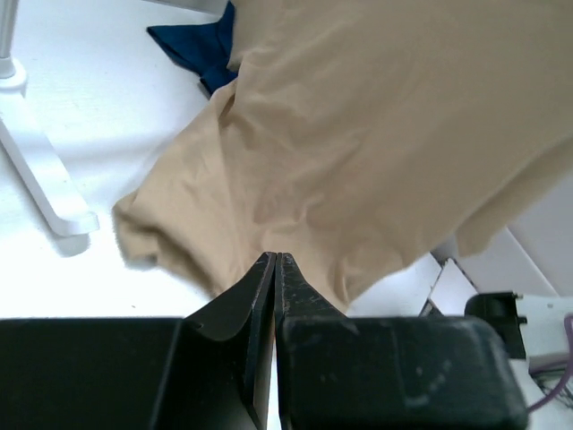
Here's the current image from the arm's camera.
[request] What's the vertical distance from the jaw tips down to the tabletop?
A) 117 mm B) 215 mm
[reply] B
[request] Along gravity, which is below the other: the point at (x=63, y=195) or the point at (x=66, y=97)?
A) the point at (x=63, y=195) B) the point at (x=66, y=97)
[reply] B
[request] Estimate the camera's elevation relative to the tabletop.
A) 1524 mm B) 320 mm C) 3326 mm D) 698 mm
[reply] B
